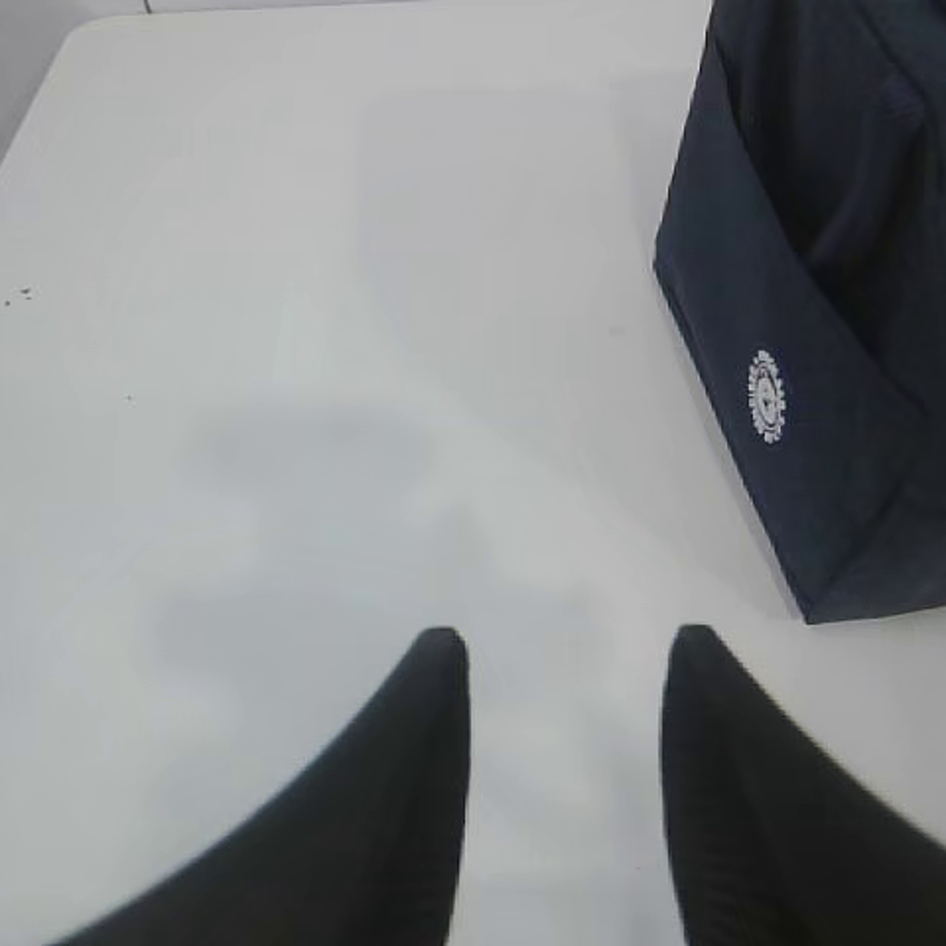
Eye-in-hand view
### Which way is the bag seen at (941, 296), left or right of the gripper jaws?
right

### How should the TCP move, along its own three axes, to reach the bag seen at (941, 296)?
right: 0.095 m, up: 0.022 m and forward: 0.142 m

